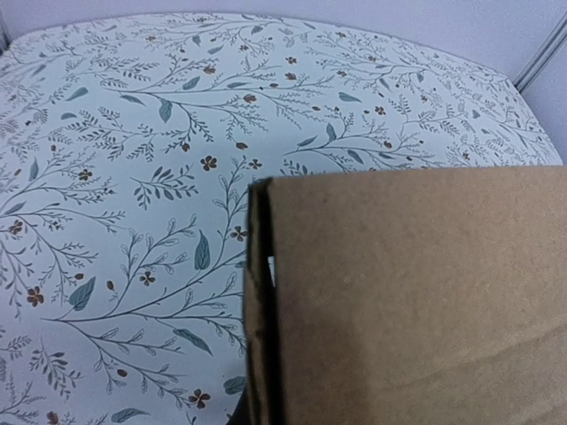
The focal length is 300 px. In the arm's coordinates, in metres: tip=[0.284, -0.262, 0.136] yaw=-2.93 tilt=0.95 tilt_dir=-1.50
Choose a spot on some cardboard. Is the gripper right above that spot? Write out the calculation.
Cardboard: pixel (414, 309)
Spot straight below the gripper: (245, 361)
Offset right in the image ≈ 0.021 m
Offset up in the image ≈ 0.011 m
Image right, in the arm's axes = (cos(yaw), sin(yaw)) = (cos(-2.93), sin(-2.93)) = (-0.978, -0.210)
Image up, in the arm's axes = (-sin(yaw), cos(yaw)) = (0.210, -0.978)
Move = offset right × image right + offset up × image up = 0.021 × (-0.978, -0.210) + 0.011 × (0.210, -0.978) = (-0.018, -0.015) m
Target = tip + move = (0.284, -0.262) + (-0.018, -0.015) = (0.266, -0.277) m
Distance to move = √((-0.018)² + (-0.015)²) = 0.023 m
Lined up (within 0.02 m)? 0.023 ≥ 0.02, so no
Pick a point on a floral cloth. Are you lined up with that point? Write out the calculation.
Floral cloth: pixel (143, 121)
Spot straight below the gripper: (245, 361)
Offset right in the image ≈ -0.127 m
Offset up in the image ≈ 0.227 m
Image right, in the arm's axes = (cos(yaw), sin(yaw)) = (cos(-2.93), sin(-2.93)) = (-0.978, -0.210)
Image up, in the arm's axes = (-sin(yaw), cos(yaw)) = (0.210, -0.978)
Move = offset right × image right + offset up × image up = -0.127 × (-0.978, -0.210) + 0.227 × (0.210, -0.978) = (0.172, -0.195) m
Target = tip + move = (0.284, -0.262) + (0.172, -0.195) = (0.456, -0.457) m
Distance to move = √(0.172² + (-0.195)²) = 0.260 m
Lined up (within 0.02 m)? 0.260 ≥ 0.02, so no
